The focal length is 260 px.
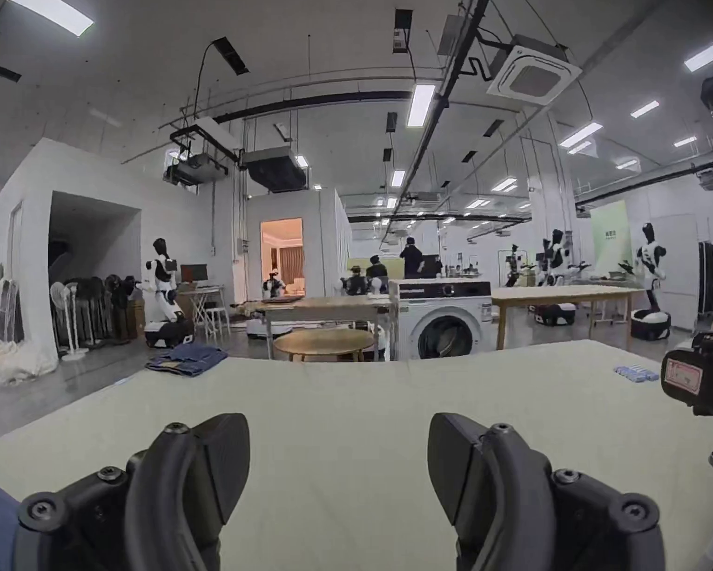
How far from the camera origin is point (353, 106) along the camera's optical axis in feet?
18.91

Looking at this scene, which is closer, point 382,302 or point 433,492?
point 433,492

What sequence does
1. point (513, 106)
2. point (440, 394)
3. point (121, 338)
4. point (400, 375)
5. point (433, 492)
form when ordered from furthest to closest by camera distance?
point (513, 106)
point (121, 338)
point (400, 375)
point (440, 394)
point (433, 492)

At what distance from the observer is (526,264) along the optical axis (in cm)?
590.6

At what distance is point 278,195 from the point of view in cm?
635.7

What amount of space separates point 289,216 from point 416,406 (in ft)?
20.90

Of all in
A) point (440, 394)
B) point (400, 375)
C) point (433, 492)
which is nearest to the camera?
point (433, 492)

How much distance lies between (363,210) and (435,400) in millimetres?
8609

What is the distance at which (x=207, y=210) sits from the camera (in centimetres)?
560.8

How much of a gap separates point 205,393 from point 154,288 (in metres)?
3.24

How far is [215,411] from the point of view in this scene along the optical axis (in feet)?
1.80

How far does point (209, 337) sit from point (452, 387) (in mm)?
4084

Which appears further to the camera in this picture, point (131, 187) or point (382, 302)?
point (131, 187)

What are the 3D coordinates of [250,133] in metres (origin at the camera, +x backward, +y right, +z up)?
(-5.709, -2.630, 3.937)

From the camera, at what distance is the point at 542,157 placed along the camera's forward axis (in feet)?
17.25

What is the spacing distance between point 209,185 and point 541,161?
8370 millimetres

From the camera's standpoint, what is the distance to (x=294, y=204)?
6352mm

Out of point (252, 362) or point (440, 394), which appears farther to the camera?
point (252, 362)

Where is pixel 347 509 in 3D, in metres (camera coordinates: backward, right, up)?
(-0.286, -0.005, -0.314)

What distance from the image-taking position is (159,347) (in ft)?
9.54

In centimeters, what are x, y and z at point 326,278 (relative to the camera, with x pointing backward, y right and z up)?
(-638.4, -73.6, 17.1)

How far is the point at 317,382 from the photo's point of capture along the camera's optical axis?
78.6 centimetres

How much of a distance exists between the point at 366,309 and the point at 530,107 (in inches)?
289.97
